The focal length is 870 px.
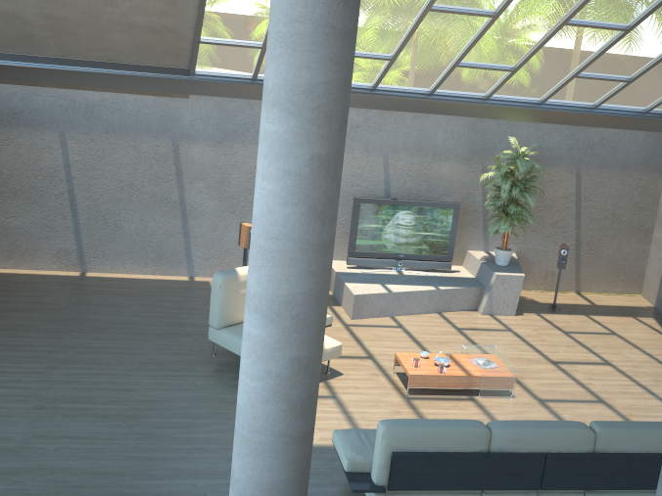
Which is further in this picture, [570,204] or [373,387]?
[570,204]

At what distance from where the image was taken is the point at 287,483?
160 inches

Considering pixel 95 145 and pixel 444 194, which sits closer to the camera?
pixel 95 145

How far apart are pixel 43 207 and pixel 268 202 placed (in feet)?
29.3

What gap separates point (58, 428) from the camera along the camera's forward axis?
7874 mm

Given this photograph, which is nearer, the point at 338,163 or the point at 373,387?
the point at 338,163

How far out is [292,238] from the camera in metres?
3.74

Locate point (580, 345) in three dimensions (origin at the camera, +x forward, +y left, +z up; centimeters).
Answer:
(1145, -325, -128)

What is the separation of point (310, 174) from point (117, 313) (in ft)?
25.1

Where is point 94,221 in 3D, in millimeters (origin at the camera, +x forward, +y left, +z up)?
(12050, 3302, 370)

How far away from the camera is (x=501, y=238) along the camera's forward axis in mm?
13286

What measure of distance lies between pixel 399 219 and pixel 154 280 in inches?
141

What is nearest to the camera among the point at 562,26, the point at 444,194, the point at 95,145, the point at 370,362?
the point at 562,26

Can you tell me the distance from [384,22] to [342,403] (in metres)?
4.07

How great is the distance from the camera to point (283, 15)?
354 centimetres

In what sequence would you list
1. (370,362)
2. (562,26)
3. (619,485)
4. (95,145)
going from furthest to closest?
(95,145) > (370,362) > (562,26) > (619,485)

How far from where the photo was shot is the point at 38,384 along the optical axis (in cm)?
867

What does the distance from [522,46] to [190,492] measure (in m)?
6.10

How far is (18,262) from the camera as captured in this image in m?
12.0

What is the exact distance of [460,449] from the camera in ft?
22.0

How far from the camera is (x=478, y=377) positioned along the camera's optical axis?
9461 millimetres

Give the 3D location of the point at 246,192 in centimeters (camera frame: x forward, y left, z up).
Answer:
(1234, 121, 80)

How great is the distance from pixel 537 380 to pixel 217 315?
12.4ft
